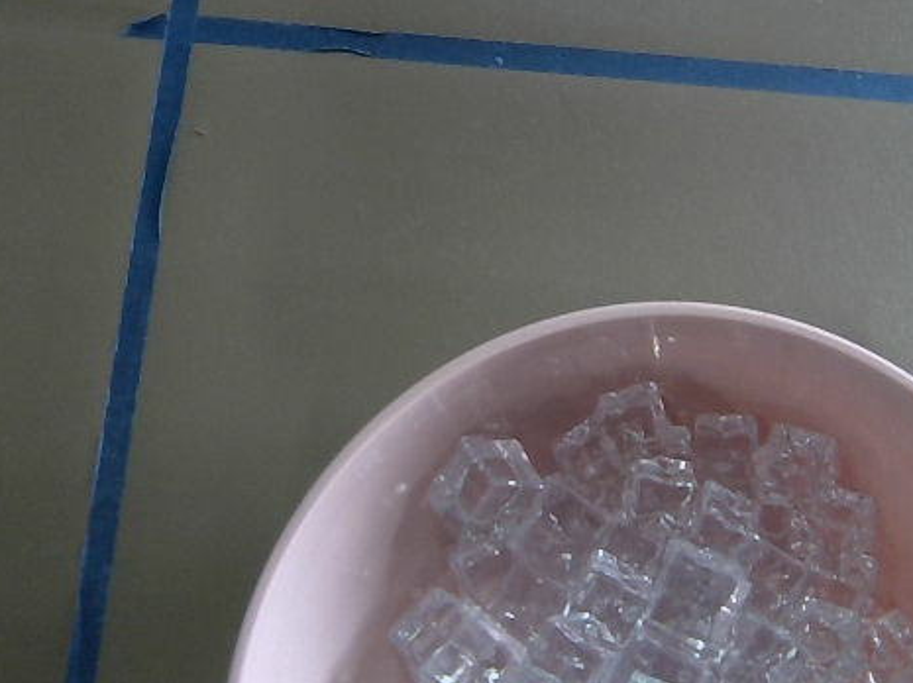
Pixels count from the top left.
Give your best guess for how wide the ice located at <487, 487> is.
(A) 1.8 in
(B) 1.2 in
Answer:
B
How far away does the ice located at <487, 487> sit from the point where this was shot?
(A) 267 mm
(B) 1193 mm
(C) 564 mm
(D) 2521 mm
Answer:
A
